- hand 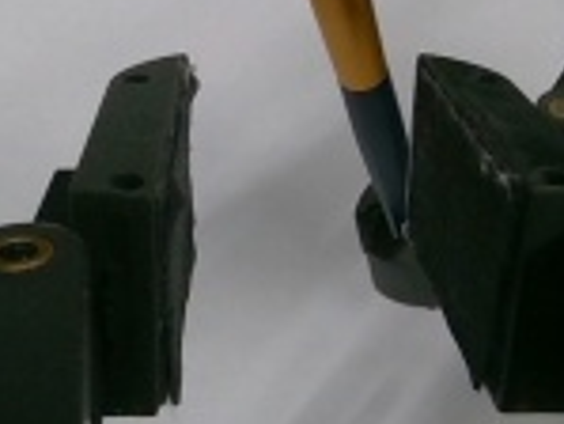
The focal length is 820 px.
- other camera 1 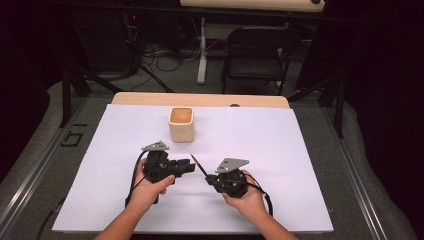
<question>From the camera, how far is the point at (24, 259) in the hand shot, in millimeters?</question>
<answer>About 74 millimeters from the camera.</answer>
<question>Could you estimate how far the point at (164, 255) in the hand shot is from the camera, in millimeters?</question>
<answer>I'd estimate 85 millimeters.</answer>
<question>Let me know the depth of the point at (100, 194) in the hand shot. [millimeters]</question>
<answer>That's 80 millimeters.</answer>
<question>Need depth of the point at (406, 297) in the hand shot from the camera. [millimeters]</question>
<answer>Around 176 millimeters.</answer>
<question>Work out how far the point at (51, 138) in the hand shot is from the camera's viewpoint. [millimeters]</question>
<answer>About 212 millimeters from the camera.</answer>
